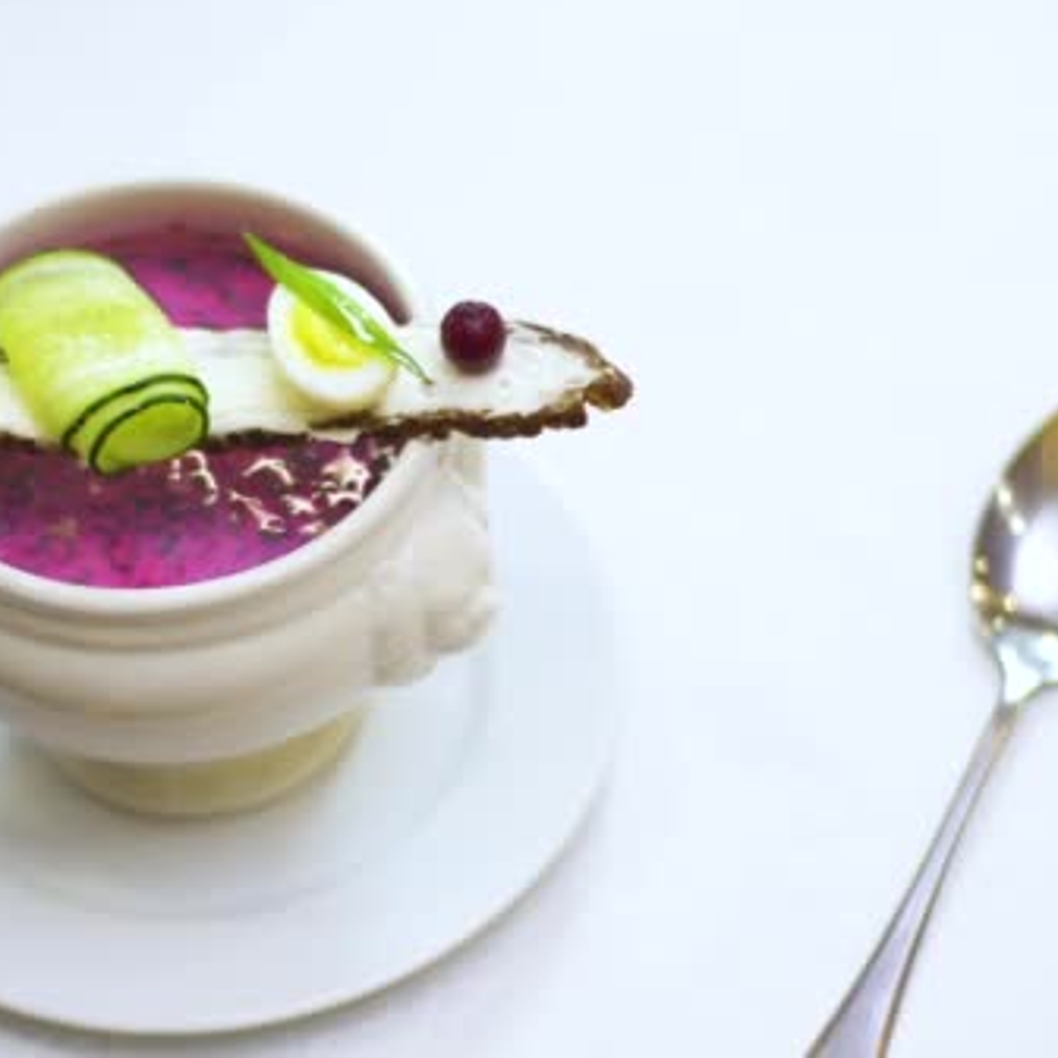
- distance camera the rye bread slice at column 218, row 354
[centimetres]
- Estimated at 53.0 cm.
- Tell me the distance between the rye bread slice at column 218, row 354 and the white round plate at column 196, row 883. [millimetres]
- They're about 102 mm apart.
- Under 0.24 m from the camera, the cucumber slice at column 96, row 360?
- no
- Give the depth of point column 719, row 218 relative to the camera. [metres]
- Maybe 0.691 m.
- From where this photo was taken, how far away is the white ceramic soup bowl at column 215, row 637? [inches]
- That's 19.6 in.
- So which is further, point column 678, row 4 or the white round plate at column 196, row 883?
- Point column 678, row 4 is the more distant one.
